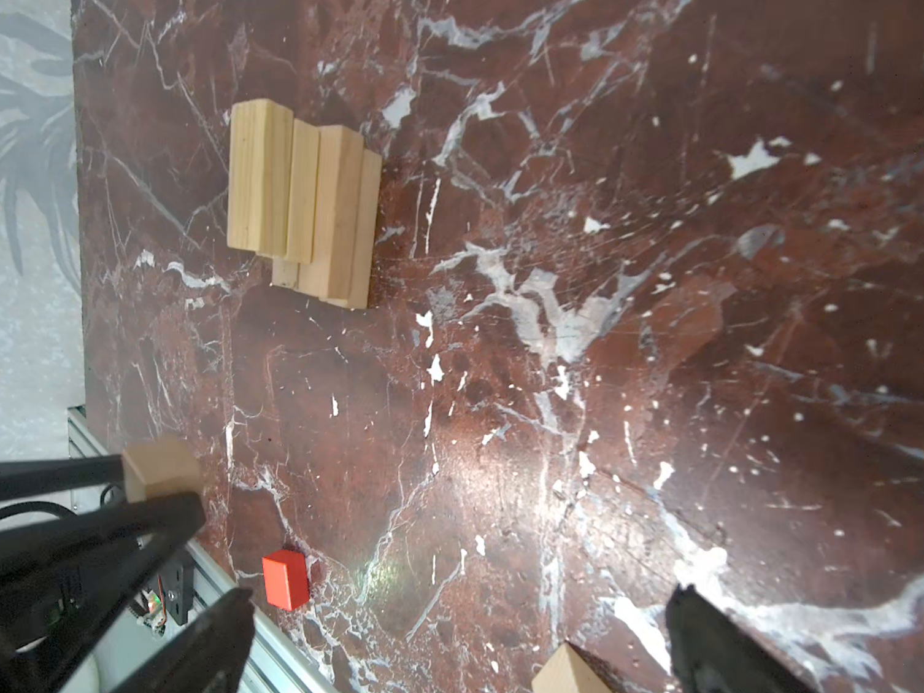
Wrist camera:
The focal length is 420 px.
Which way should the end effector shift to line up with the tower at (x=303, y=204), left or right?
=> Left.
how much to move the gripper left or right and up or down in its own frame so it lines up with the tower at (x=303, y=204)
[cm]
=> Left 7.1 centimetres and up 6.4 centimetres.
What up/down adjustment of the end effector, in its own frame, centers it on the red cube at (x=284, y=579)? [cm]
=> Down 15.5 centimetres.
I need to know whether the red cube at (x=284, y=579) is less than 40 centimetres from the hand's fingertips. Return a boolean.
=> True
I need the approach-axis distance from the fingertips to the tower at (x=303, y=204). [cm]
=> Roughly 15.2 centimetres.
